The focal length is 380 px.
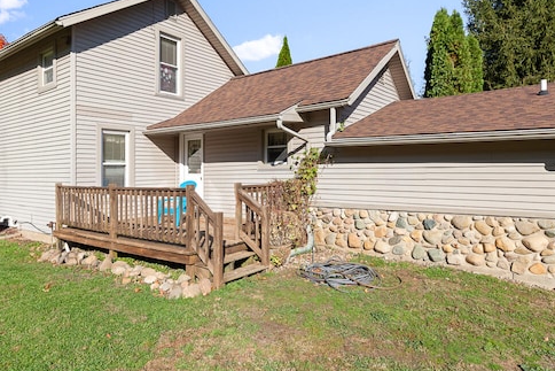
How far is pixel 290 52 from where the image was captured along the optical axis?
1658cm

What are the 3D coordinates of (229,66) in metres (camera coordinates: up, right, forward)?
(3.92, -1.57, 12.13)

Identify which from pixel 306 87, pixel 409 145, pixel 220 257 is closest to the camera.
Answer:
pixel 220 257

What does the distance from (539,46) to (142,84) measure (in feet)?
55.1

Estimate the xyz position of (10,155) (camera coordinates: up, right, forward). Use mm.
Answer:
(828, -7355, 9924)

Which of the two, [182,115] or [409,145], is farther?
[182,115]

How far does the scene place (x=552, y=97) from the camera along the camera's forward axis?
23.8 ft

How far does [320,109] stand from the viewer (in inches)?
313

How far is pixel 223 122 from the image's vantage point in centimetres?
815

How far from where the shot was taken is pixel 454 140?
6.49 meters

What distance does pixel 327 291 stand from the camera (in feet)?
18.4

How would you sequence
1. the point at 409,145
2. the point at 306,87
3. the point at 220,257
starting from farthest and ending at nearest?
the point at 306,87 → the point at 409,145 → the point at 220,257

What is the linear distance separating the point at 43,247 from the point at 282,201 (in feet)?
18.4

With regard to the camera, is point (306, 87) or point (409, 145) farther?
point (306, 87)

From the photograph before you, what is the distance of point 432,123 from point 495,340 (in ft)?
13.9

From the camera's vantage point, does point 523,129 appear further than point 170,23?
No

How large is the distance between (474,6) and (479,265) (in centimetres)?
1633

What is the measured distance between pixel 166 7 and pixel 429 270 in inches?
357

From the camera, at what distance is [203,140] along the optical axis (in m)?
9.99

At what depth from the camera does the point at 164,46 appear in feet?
33.2

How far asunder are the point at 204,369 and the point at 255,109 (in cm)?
610

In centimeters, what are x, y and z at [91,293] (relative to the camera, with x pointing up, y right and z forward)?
(-157, -272, 537)

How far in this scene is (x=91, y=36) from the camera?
8279 millimetres
